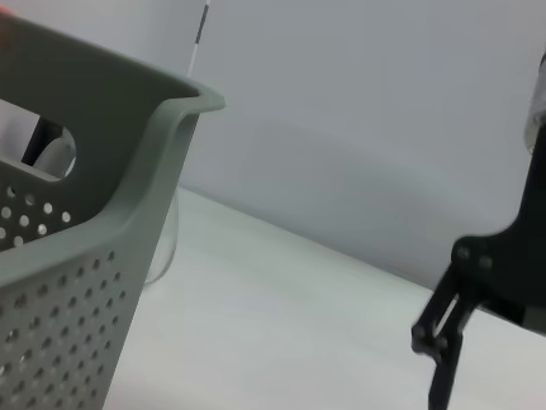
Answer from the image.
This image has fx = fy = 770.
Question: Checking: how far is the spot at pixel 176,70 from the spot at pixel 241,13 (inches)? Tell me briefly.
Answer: Approximately 3.8 inches.

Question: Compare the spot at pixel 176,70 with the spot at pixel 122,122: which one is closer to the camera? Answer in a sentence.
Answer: The spot at pixel 122,122 is nearer the lens.

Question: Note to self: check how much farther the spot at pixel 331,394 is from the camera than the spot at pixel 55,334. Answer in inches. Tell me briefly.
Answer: 10.9 inches behind.

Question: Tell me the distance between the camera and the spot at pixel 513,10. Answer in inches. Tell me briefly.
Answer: About 29.7 inches from the camera.

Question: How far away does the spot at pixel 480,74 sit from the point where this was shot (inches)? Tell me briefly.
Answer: Close to 30.3 inches.

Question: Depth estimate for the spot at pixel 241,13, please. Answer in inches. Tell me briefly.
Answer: Close to 32.0 inches.

